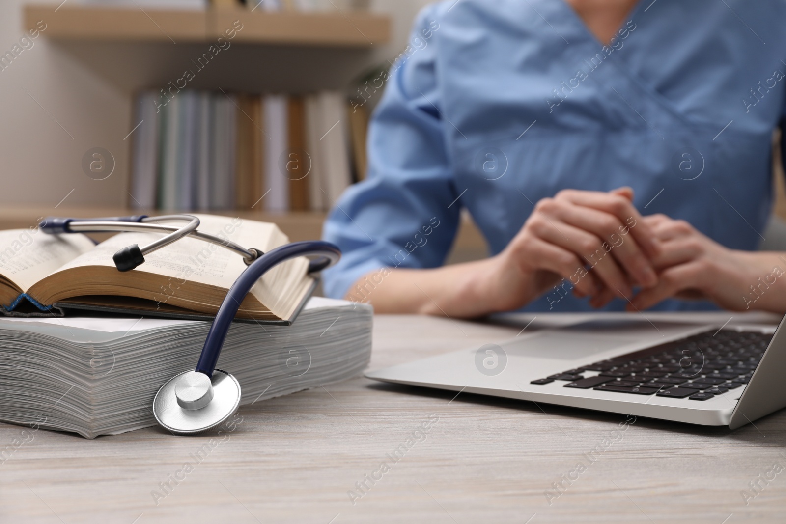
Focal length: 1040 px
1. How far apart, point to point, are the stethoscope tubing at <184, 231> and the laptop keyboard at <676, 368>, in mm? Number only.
304
